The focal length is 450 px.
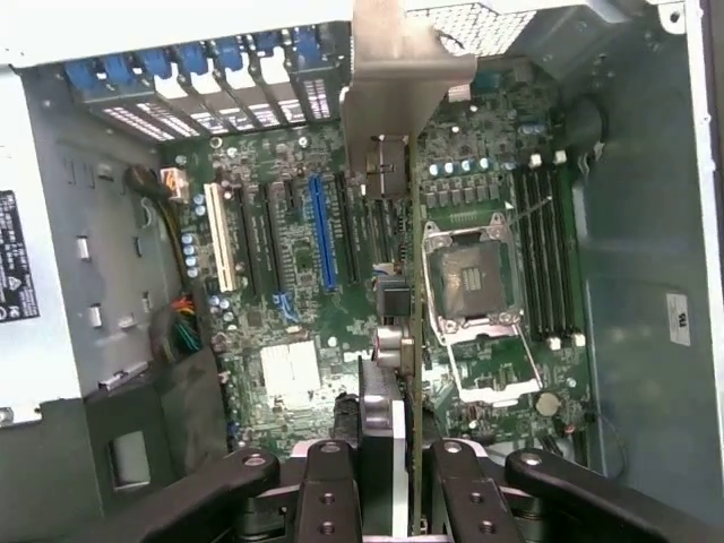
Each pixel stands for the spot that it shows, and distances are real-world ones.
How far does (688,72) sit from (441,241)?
0.618 ft

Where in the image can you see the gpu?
(399, 341)

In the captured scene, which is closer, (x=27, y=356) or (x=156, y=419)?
(x=27, y=356)

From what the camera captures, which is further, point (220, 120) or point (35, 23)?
point (220, 120)

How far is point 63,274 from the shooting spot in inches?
8.87

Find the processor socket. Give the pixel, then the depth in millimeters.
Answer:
[470,277], 366 millimeters

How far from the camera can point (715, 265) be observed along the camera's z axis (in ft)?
0.722

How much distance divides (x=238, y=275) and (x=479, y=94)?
24.3 cm

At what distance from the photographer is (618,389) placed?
33.5 cm

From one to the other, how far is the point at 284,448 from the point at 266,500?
0.994 ft

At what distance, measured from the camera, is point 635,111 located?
267 mm

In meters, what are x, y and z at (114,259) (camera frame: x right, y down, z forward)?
(-0.153, -0.011, 0.275)

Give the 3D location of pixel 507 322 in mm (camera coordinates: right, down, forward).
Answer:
(120, 38, 364)

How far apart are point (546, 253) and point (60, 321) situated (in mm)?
339

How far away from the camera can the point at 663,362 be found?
0.899 feet

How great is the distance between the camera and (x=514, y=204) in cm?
36.4

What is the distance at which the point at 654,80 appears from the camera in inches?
9.57

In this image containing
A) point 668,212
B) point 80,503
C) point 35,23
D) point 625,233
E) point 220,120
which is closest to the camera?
point 35,23

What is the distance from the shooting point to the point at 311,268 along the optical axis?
36.5cm
